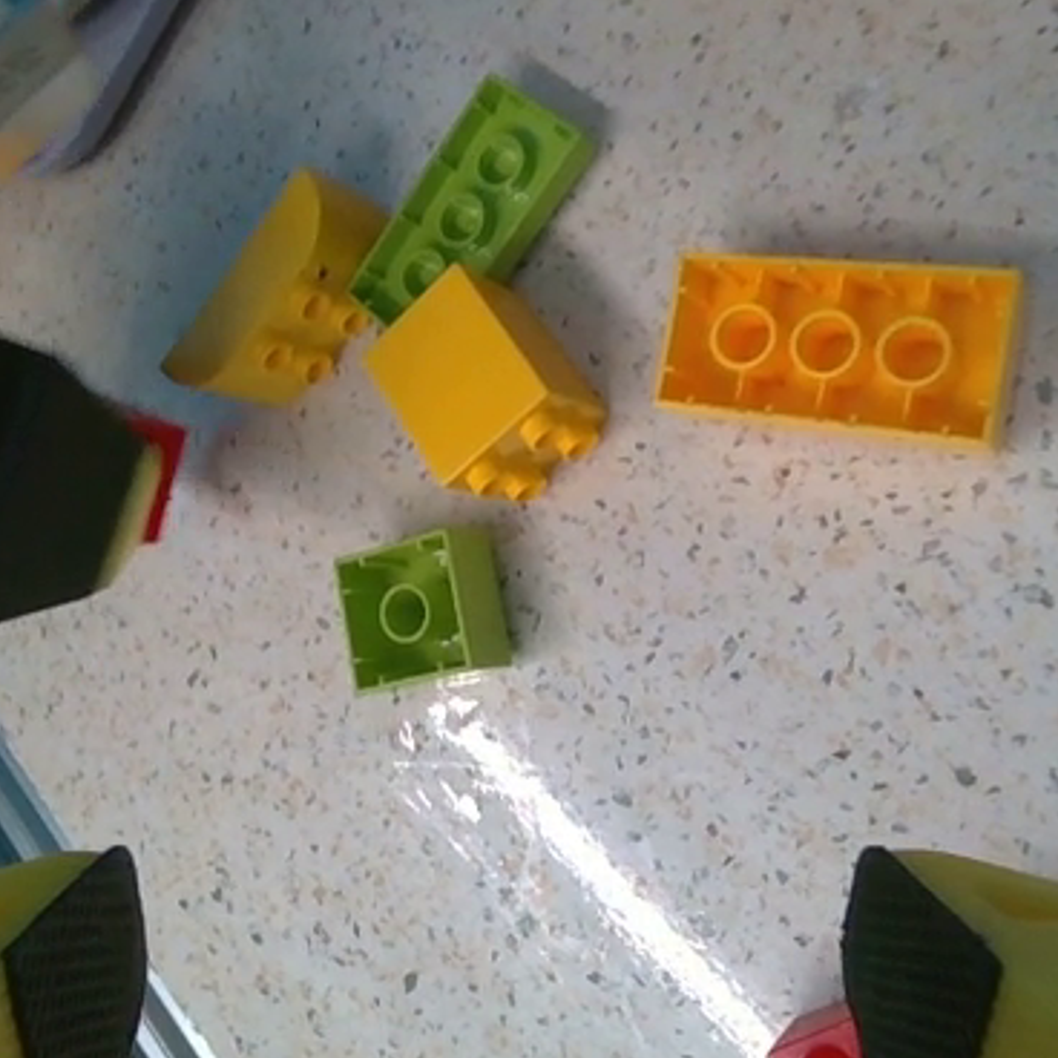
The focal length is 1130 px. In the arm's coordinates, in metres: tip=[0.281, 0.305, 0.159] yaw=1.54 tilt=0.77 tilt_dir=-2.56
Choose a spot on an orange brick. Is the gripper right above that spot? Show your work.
Orange brick: at (838, 352)
Spot straight below the gripper: (859, 755)
Offset right in the picture ≈ 0.004 m
Offset up in the picture ≈ 0.076 m
Picture right, in the arm's axes = (cos(yaw), sin(yaw)) = (cos(1.54), sin(1.54)) = (0.031, 1.000)
Picture up, in the arm's axes = (-sin(yaw), cos(yaw)) = (-1.000, 0.031)
Move = offset right × picture right + offset up × picture up = 0.004 × (0.031, 1.000) + 0.076 × (-1.000, 0.031) = (-0.076, 0.006) m
Target = tip + move = (0.281, 0.305) + (-0.076, 0.006) = (0.205, 0.311) m
Distance to move = √((-0.076)² + 0.006²) = 0.076 m
Lined up (within 0.02 m)? 0.076 ≥ 0.02, so no
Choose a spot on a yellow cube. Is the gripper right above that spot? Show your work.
Yellow cube: at (481, 380)
Spot straight below the gripper: (859, 755)
Offset right in the picture ≈ -0.066 m
Offset up in the picture ≈ 0.078 m
Picture right, in the arm's axes = (cos(yaw), sin(yaw)) = (cos(1.54), sin(1.54)) = (0.031, 1.000)
Picture up, in the arm's axes = (-sin(yaw), cos(yaw)) = (-1.000, 0.031)
Move = offset right × picture right + offset up × picture up = -0.066 × (0.031, 1.000) + 0.078 × (-1.000, 0.031) = (-0.080, -0.064) m
Target = tip + move = (0.281, 0.305) + (-0.080, -0.064) = (0.201, 0.241) m
Distance to move = √((-0.080)² + (-0.064)²) = 0.102 m
Lined up (within 0.02 m)? 0.102 ≥ 0.02, so no
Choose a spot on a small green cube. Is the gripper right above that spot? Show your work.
Small green cube: at (424, 608)
Spot straight below the gripper: (859, 755)
Offset right in the picture ≈ -0.092 m
Offset up in the picture ≈ 0.031 m
Picture right, in the arm's axes = (cos(yaw), sin(yaw)) = (cos(1.54), sin(1.54)) = (0.031, 1.000)
Picture up, in the arm's axes = (-sin(yaw), cos(yaw)) = (-1.000, 0.031)
Move = offset right × picture right + offset up × picture up = -0.092 × (0.031, 1.000) + 0.031 × (-1.000, 0.031) = (-0.034, -0.091) m
Target = tip + move = (0.281, 0.305) + (-0.034, -0.091) = (0.247, 0.214) m
Distance to move = √((-0.034)² + (-0.091)²) = 0.097 m
Lined up (within 0.02 m)? 0.097 ≥ 0.02, so no
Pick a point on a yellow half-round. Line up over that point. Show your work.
Yellow half-round: at (277, 297)
Spot straight below the gripper: (859, 755)
Offset right in the picture ≈ -0.121 m
Offset up in the picture ≈ 0.105 m
Picture right, in the arm's axes = (cos(yaw), sin(yaw)) = (cos(1.54), sin(1.54)) = (0.031, 1.000)
Picture up, in the arm's axes = (-sin(yaw), cos(yaw)) = (-1.000, 0.031)
Move = offset right × picture right + offset up × picture up = -0.121 × (0.031, 1.000) + 0.105 × (-1.000, 0.031) = (-0.109, -0.118) m
Target = tip + move = (0.281, 0.305) + (-0.109, -0.118) = (0.172, 0.187) m
Distance to move = √((-0.109)² + (-0.118)²) = 0.161 m
Lined up before moving (within 0.02 m)? 0.161 ≥ 0.02, so no
